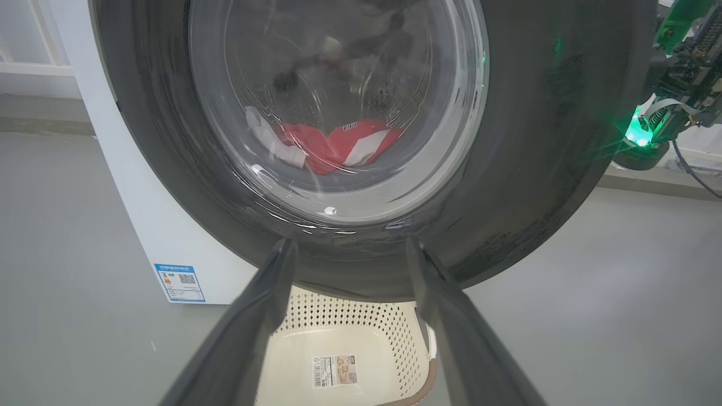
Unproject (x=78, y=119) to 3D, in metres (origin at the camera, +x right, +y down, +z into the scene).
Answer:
(-0.890, -0.303, 0.806)

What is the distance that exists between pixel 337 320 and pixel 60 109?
1.12 m

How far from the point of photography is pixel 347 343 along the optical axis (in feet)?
1.77

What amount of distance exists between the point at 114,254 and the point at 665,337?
57.06 inches

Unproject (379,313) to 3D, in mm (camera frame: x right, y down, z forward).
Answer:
(36, 199, 558)

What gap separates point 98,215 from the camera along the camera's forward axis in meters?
0.63

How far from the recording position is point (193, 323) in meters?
0.50

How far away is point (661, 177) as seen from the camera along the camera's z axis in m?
1.30

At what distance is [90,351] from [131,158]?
0.34 m

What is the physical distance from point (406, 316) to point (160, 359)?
1.409ft

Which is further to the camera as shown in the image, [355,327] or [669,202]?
[669,202]

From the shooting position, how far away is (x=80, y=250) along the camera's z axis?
551mm

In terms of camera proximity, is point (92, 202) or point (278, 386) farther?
point (92, 202)

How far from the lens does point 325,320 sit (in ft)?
1.83

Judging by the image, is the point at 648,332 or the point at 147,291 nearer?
the point at 147,291

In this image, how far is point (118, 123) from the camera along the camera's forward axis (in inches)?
12.54

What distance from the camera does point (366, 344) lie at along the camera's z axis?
0.55m

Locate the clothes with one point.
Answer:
(332, 146)
